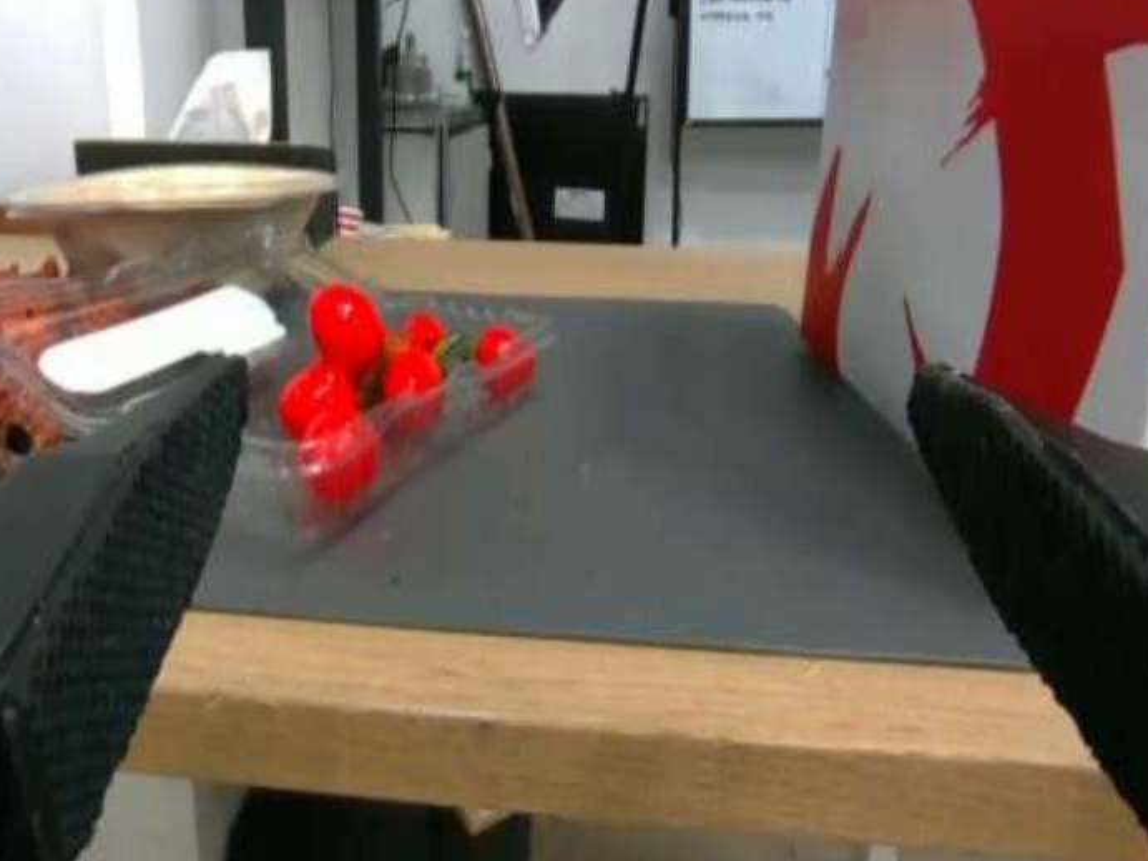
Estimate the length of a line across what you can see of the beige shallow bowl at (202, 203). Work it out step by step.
True size ~ 19.3 cm
Edges: (51, 230), (333, 181)
Apparent size = sqrt((333 - 51)**2 + (230 - 181)**2) = 286 px
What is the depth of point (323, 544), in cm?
28.8
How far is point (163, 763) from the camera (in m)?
0.224
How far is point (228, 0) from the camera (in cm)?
102.7
